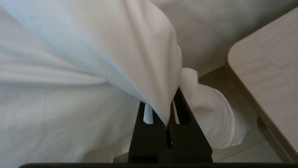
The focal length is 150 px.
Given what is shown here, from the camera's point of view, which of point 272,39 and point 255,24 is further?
point 255,24

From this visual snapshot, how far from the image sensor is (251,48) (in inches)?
6.21

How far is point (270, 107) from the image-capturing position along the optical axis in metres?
0.142

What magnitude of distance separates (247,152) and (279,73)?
0.555 meters

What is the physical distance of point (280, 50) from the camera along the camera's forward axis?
0.487 ft

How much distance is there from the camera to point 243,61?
0.516 feet

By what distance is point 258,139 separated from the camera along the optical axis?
22.04 inches

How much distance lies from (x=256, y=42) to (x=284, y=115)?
77 mm

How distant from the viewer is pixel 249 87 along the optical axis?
0.151 metres

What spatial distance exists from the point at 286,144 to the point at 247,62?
8.6 centimetres

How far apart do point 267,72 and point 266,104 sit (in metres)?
0.032

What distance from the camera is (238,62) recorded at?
0.159 meters

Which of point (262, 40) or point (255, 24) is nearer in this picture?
point (262, 40)

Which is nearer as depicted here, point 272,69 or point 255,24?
point 272,69

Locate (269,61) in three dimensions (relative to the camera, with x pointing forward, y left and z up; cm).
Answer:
(15.0, -12.1, 2.4)

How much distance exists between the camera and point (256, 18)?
19.2 cm

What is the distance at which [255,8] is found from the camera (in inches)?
7.17

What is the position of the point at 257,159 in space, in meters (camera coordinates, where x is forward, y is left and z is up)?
(0.557, -0.407, -0.278)

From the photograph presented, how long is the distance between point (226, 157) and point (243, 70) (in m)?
0.583

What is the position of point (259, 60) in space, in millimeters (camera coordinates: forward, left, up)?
(153, -114, 25)

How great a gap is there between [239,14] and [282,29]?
1.94 inches
